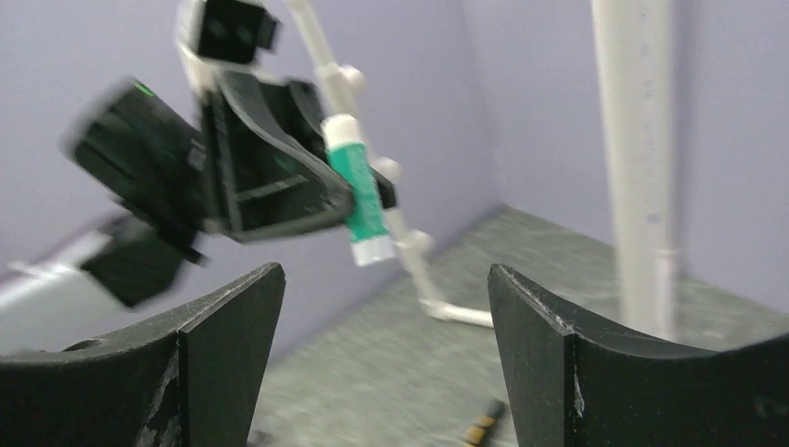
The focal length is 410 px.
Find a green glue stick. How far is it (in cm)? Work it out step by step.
Pixel: (370, 241)
Opposite edges: (336, 116), (376, 261)
Size in the image = √((376 − 336)² + (261 − 116)²) = 150 px
Physical size ≈ 7.3 cm
Depth = focal length × physical size ÷ size in the image = 410 × 7.3 ÷ 150 = 20.0 cm
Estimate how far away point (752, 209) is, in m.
0.54
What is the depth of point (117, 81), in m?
0.60
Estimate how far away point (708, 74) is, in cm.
50.5
